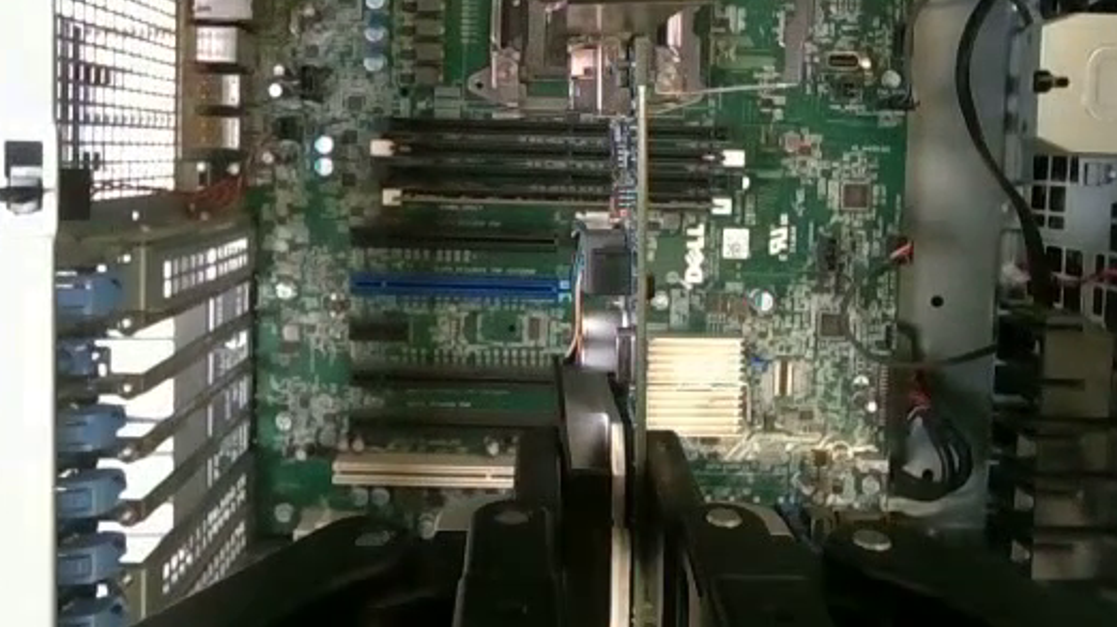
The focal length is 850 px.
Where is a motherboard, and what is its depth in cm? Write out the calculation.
Position in the image: (454, 90)
Opposite edges: (246, 173), (903, 155)
Size in pixels = √((903 - 246)² + (173 - 155)²) = 657 px
Physical size ≈ 28.7 cm
Depth = focal length × physical size / size in pixels = 850 × 28.7 / 657 = 37.1 cm
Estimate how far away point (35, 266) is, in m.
0.22
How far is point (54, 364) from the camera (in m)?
0.22
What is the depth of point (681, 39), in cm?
35.5
